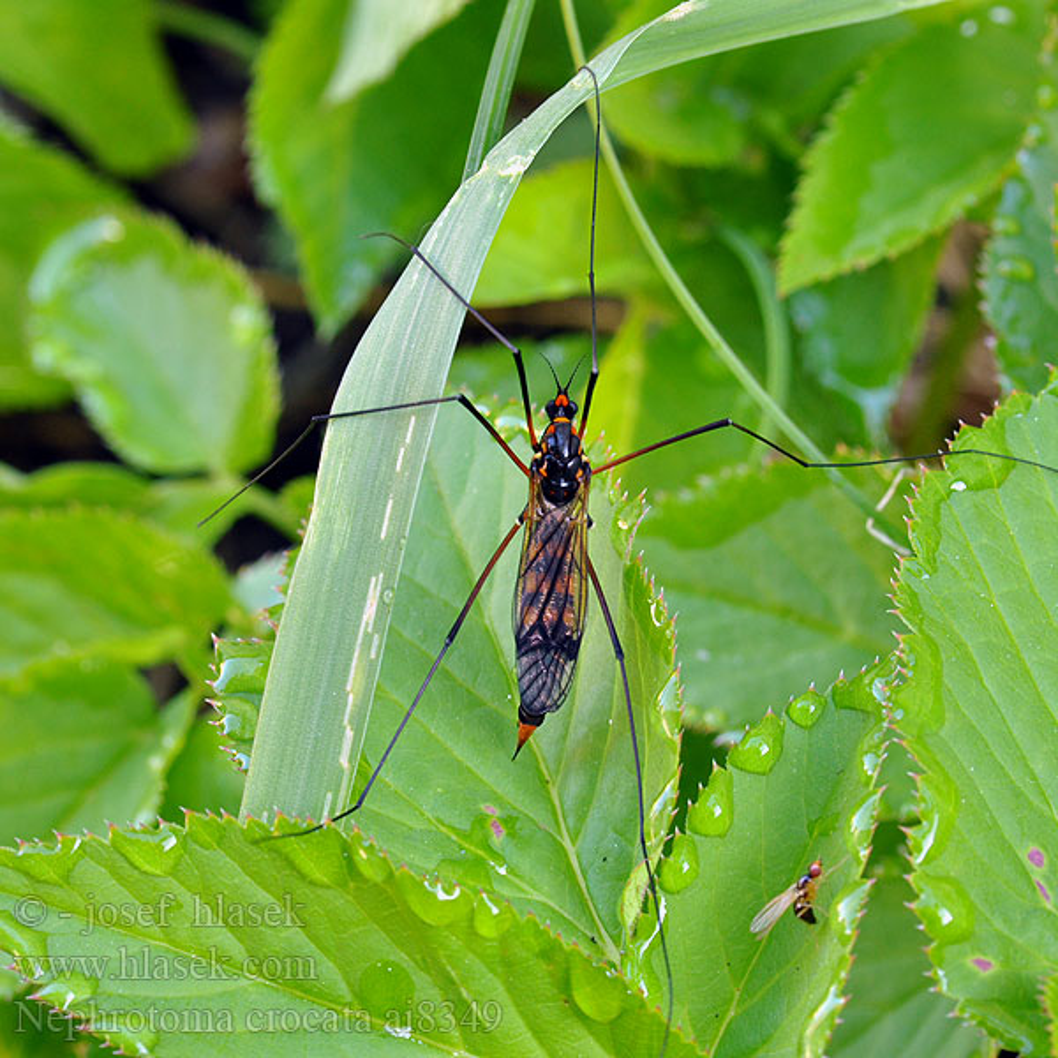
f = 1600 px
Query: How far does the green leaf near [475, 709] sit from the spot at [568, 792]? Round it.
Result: 1 centimeter
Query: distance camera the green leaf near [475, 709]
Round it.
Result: 11 centimeters
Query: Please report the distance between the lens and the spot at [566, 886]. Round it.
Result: 11 centimeters
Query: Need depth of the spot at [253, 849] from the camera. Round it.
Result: 10 centimeters
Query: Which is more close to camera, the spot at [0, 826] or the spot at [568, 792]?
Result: The spot at [568, 792]
